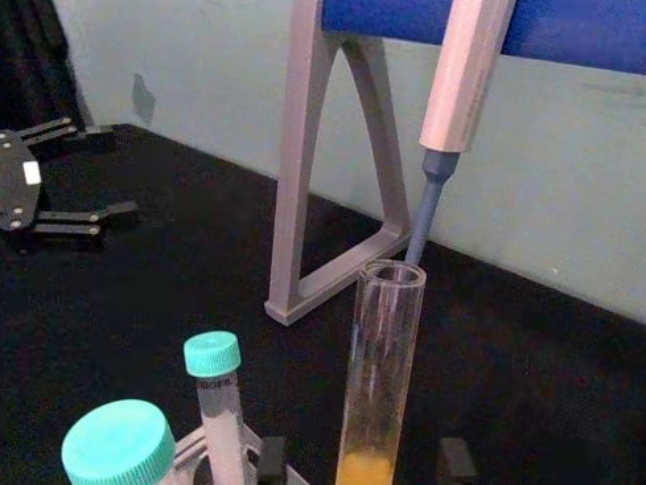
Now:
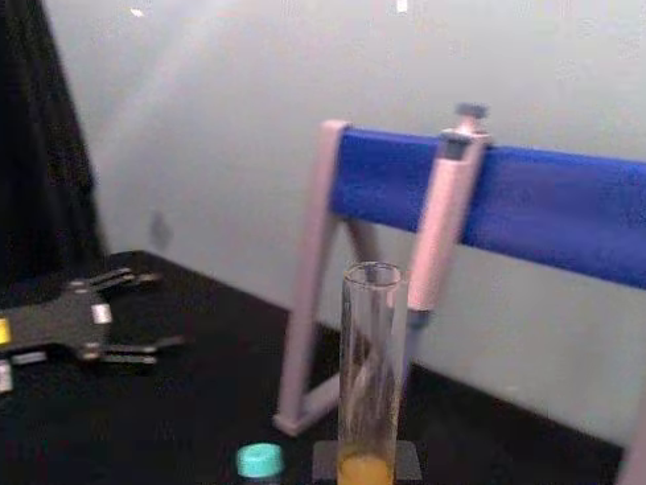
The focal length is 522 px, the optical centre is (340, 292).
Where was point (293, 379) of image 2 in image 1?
[285, 260]
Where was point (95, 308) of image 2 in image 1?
[24, 167]
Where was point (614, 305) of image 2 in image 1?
out of view
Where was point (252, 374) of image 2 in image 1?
[242, 256]
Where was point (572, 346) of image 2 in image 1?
[637, 216]
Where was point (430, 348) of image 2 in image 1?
[453, 223]
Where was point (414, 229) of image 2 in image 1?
[437, 39]
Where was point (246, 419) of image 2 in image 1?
[231, 306]
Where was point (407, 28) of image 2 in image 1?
out of view
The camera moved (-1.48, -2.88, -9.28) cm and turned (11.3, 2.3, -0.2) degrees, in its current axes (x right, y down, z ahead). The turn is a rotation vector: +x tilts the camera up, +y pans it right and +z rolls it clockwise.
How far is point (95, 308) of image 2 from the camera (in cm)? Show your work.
Same point in image 1: (24, 167)
Lens distortion: small
Corrected for the turn = (24, 167) rotated by (-11.3, -2.3, 0.2) degrees = (4, 269)
Disparity in x = 4 - 95 = -91 px
Pixels from centre = 4 - 340 = -336 px
Depth = (focal length * move right - pixels from centre * move ahead) / disparity = (522 * (-1.48) - (-336) * (-9.28)) / (-91) = (-772.56 - 3118.08) / (-91) = -3890.64 / (-91) = 42.8 cm
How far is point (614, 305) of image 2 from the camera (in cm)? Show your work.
Same point in image 1: out of view, so can't triangulate
Depth by eye ≈ 43.0 cm
